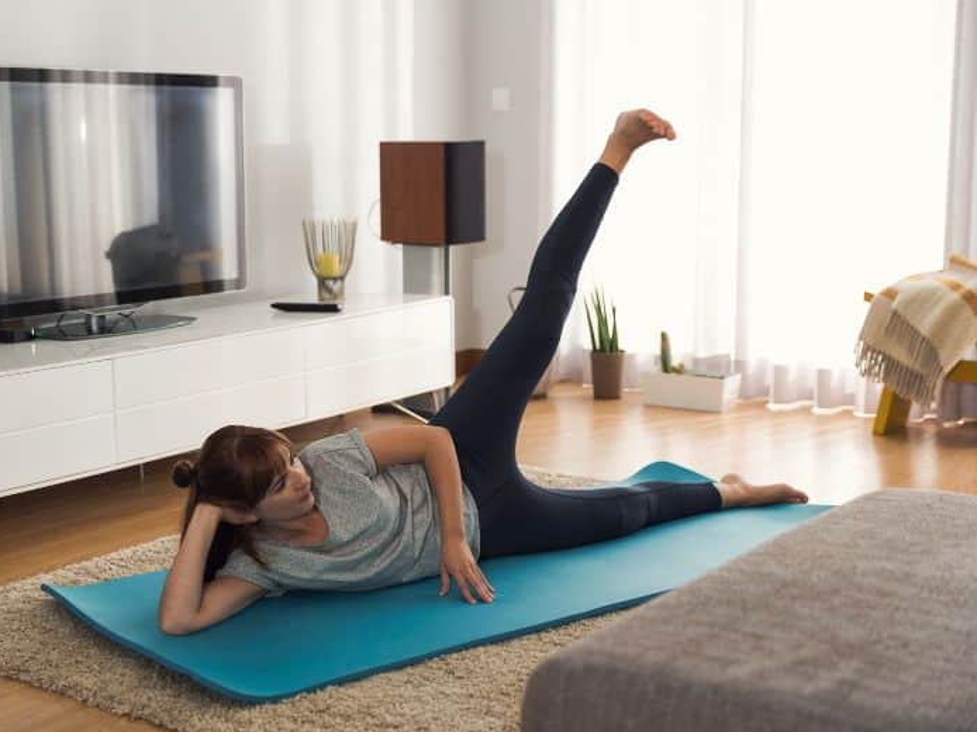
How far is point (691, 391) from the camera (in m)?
5.512
